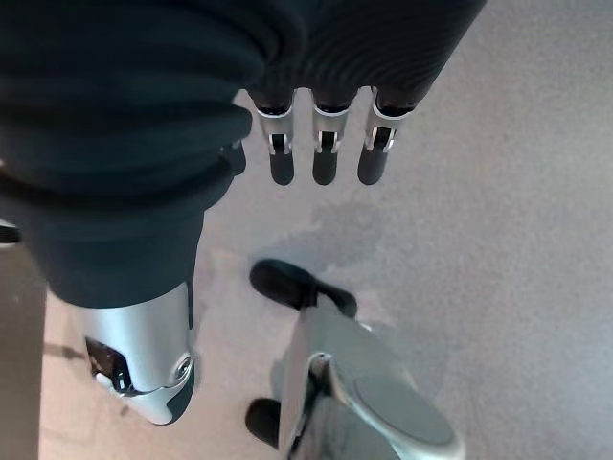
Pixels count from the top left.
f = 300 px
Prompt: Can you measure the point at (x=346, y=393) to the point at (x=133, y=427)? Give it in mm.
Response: approx. 571 millimetres

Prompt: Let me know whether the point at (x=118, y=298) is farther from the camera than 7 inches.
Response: no

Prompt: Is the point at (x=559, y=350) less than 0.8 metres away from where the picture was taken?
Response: yes

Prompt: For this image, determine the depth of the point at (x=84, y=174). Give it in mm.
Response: approx. 63 millimetres

